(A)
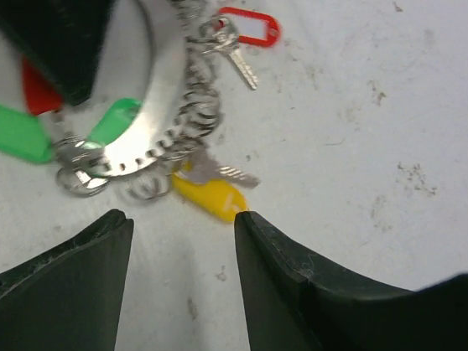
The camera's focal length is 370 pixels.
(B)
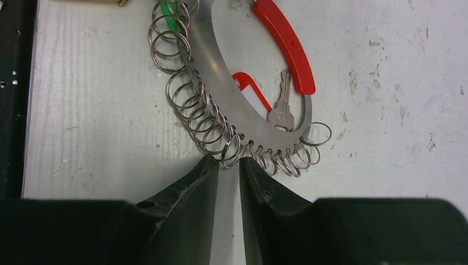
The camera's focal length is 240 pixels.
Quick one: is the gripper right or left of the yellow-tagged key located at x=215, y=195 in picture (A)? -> Left.
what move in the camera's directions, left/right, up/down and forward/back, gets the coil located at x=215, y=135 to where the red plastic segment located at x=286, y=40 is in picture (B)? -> Right 51 mm, up 70 mm and forward 22 mm.
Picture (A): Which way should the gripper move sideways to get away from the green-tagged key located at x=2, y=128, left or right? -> Right.
